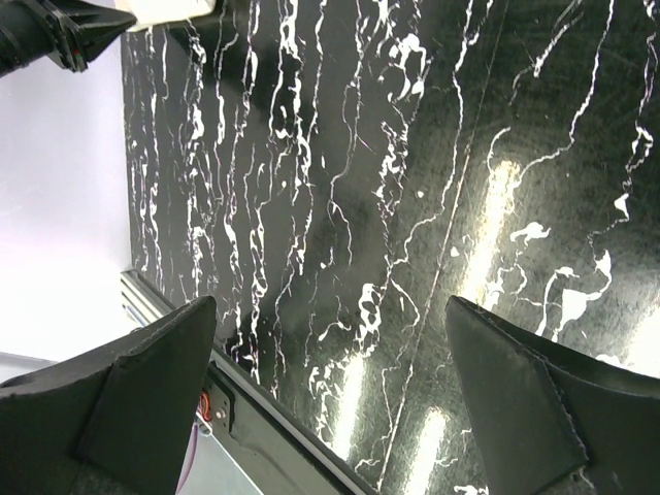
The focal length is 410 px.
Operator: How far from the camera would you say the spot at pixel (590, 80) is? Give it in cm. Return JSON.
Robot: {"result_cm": 21.1}
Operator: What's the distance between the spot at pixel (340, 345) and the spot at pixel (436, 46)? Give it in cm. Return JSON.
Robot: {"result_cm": 26.2}
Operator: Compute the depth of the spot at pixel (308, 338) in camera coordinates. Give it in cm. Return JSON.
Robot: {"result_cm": 41.6}
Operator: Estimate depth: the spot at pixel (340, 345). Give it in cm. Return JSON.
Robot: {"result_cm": 38.5}
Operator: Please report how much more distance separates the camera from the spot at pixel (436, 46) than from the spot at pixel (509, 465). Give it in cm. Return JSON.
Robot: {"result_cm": 17.0}
